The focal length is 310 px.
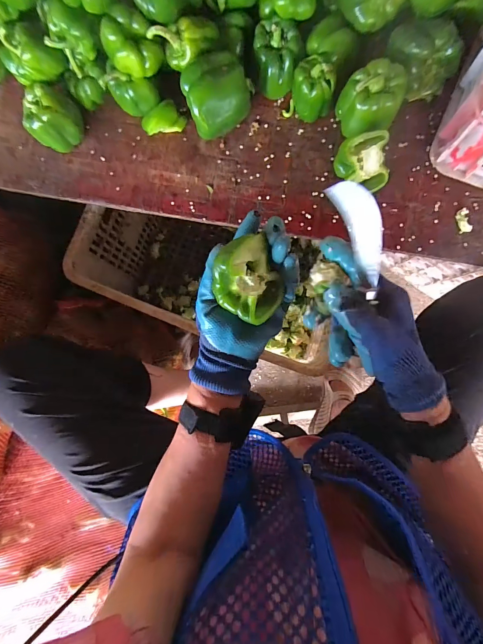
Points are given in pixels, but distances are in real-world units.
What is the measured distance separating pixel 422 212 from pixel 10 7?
2.168 feet

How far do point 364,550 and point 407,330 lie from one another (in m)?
0.20

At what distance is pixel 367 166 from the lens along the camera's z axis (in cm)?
43.3

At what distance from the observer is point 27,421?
422 mm

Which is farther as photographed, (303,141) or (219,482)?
(303,141)

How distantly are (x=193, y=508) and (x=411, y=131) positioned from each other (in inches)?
23.28

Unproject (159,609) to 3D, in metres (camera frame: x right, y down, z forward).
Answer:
(-0.074, 0.257, 0.278)

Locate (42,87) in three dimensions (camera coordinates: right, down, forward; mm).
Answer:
(-284, -334, 443)

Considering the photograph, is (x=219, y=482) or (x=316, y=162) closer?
(x=219, y=482)

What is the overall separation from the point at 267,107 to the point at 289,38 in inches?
3.33

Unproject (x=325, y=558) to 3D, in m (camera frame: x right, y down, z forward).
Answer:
(0.056, 0.157, 0.207)

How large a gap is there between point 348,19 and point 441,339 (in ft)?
1.54

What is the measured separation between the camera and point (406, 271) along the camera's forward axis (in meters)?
0.75

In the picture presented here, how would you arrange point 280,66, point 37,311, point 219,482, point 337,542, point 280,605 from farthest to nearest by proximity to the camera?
point 37,311
point 280,66
point 219,482
point 337,542
point 280,605

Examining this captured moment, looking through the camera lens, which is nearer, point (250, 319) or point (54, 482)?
point (250, 319)

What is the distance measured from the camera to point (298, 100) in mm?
448

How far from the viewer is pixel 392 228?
0.46 metres

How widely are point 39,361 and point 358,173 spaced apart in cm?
53.1

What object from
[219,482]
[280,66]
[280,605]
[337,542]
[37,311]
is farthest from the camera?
[37,311]

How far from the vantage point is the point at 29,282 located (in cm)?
55.9

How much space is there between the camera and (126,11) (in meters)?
0.39

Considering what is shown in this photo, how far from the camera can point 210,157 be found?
0.49m

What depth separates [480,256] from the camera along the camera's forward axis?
17.61 inches
